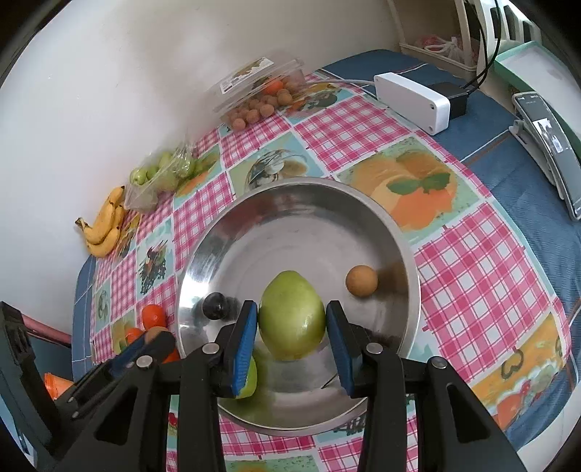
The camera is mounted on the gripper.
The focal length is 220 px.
Compute the norm of the vector from the spot at (479, 280) to the spot at (441, 296).
[A] 2.0 centimetres [B] 4.0 centimetres
B
How far is the spot at (413, 173) to the spot at (193, 368)?
[A] 44.6 centimetres [B] 82.4 centimetres [C] 24.1 centimetres
C
Camera-to-spot at (224, 337) range?
[A] 8.7 centimetres [B] 4.4 centimetres [C] 6.2 centimetres [D] 12.1 centimetres
A
What's the distance from my viewpoint to the spot at (193, 368)?
[A] 15.6 centimetres [B] 6.3 centimetres [C] 4.0 centimetres [D] 9.9 centimetres
B
Find the depth of the spot at (274, 402).
[A] 16.0 centimetres [B] 7.7 centimetres [C] 11.1 centimetres
A
In this picture, how far from the camera is the spot at (479, 280)?
[A] 13.2 centimetres [B] 4.2 centimetres [C] 23.5 centimetres [D] 7.5 centimetres
A
How far is the spot at (441, 296) from me, looking through this camera?
[A] 14.5 centimetres [B] 27.4 centimetres [C] 7.6 centimetres
A
Work out whether the spot at (413, 173) or the spot at (141, 234) is the more distant one.
[A] the spot at (413, 173) [B] the spot at (141, 234)
B
